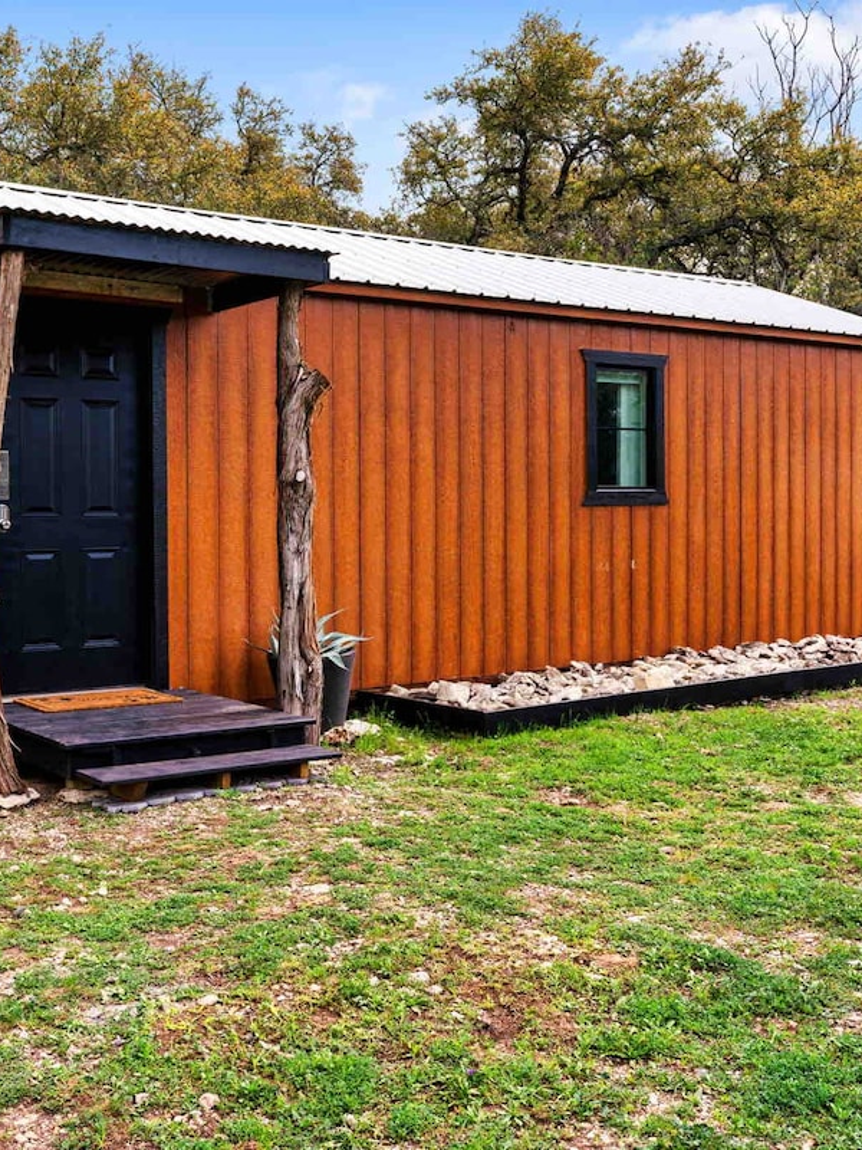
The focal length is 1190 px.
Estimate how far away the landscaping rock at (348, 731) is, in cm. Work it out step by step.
Edges: (325, 744), (376, 723)
Physical size ≈ 28.8 cm
Apparent size = sqrt((376 - 325)^2 + (744 - 723)^2) = 55 px
Distance = focal length * physical size / apparent size = 1190 * 28.8 / 55 = 623.1 cm
